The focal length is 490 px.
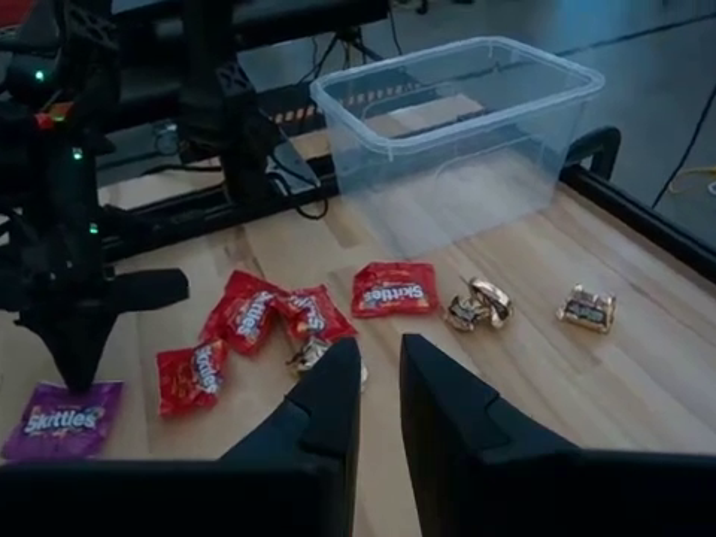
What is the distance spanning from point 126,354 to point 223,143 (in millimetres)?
241

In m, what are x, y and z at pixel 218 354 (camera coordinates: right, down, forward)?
(-0.125, 0.076, 0.422)

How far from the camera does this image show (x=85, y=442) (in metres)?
0.367

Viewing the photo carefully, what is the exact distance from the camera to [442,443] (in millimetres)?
73

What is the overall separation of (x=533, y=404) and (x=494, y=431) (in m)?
0.359

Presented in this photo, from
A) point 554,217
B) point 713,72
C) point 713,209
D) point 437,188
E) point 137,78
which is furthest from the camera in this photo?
point 713,72

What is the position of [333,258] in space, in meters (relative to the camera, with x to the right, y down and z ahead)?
(-0.028, -0.011, 0.532)

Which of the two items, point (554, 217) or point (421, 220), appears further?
point (554, 217)

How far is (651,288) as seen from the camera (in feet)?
1.575

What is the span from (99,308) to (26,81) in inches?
6.90

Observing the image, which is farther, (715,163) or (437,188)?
(715,163)

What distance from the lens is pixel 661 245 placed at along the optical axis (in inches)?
20.54

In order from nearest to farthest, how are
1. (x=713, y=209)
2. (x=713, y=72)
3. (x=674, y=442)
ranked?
(x=674, y=442) → (x=713, y=209) → (x=713, y=72)

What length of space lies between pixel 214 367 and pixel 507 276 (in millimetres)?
298

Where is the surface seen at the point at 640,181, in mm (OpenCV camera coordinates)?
(1193, -371, 2146)

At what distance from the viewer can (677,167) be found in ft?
7.154

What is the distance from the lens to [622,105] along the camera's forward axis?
268.9 cm

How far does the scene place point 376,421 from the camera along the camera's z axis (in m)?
0.385

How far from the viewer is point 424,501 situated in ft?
0.273

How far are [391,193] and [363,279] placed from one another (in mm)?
95

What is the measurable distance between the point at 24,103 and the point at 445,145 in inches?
13.42

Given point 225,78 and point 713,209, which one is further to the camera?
point 713,209

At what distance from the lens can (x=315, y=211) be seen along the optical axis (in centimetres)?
59.8
